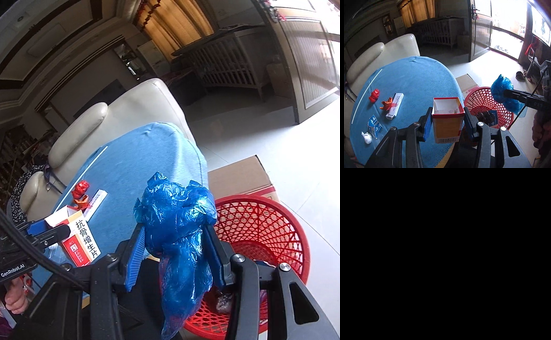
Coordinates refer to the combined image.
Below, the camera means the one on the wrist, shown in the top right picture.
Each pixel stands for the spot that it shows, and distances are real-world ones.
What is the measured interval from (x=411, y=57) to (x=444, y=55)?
1303mm

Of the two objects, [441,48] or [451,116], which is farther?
[441,48]

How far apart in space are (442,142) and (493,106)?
38.9 cm

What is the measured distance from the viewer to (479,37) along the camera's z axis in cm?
121.6

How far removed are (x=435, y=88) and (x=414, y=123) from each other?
0.813 feet

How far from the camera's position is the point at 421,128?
7.2 centimetres

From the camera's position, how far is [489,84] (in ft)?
3.518

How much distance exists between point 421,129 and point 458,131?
0.203 ft

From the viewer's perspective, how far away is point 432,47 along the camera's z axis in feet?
7.051

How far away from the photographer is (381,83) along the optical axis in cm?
39.4

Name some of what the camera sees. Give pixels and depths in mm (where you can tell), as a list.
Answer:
- white carton (396, 105): 258 mm
- white paper ball (367, 137)
- blue-clothed table (416, 80): 363 mm
- bag (501, 93): 164 mm
- white straw (362, 95)
- blue-white packet (374, 124)

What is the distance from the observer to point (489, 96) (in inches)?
14.83

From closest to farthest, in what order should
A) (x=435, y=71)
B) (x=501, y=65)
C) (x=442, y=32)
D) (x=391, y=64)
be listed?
(x=435, y=71)
(x=391, y=64)
(x=501, y=65)
(x=442, y=32)

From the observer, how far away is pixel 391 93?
0.327 metres

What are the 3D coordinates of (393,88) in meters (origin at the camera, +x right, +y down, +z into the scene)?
(-0.280, 0.000, 0.346)

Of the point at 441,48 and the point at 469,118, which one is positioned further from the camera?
the point at 441,48

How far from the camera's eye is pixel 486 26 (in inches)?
43.75

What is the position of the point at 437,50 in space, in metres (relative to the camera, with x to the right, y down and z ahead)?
(-0.267, -1.015, 1.944)
